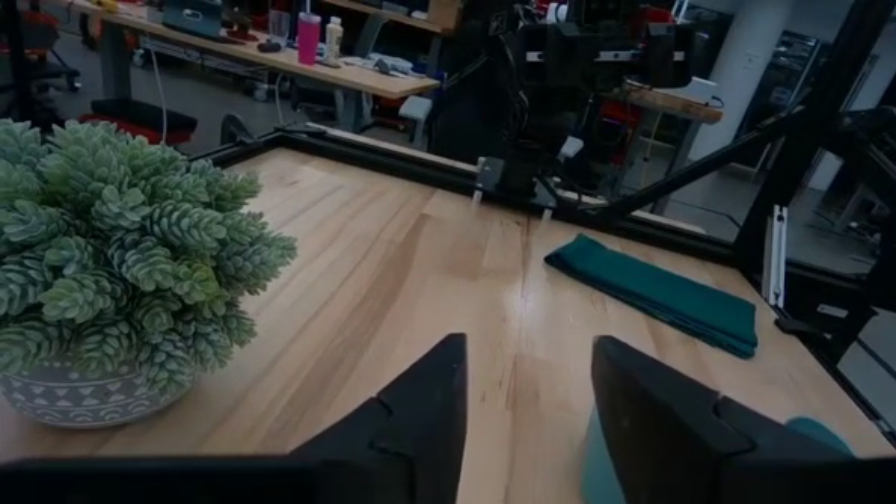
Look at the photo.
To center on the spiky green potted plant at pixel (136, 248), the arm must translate left.
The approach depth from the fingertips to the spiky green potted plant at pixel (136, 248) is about 97 millimetres.
